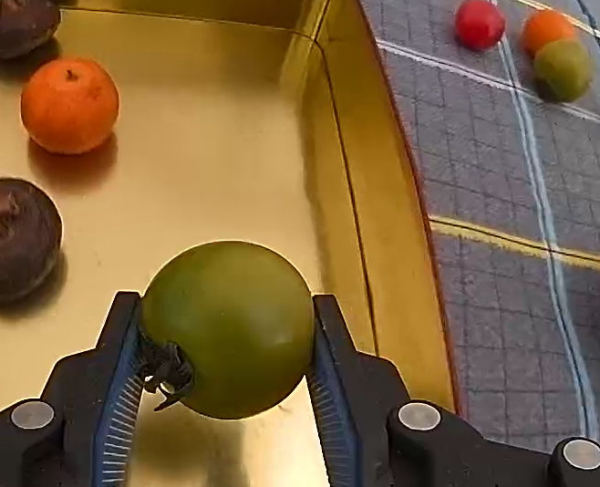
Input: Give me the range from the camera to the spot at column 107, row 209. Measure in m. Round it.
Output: 0.19m
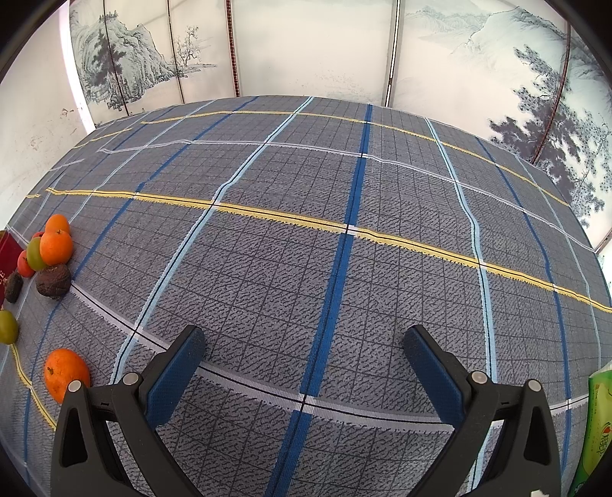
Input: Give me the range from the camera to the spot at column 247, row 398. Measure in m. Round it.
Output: 0.08m
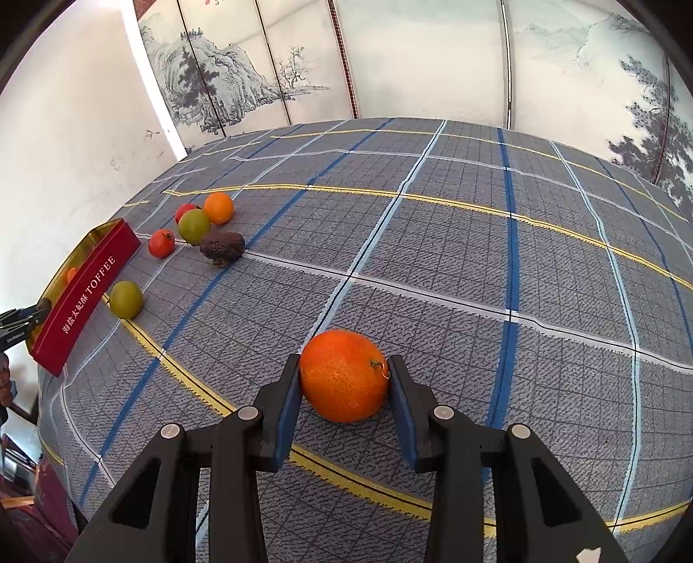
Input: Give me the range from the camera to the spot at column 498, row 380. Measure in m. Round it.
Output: 0.11m
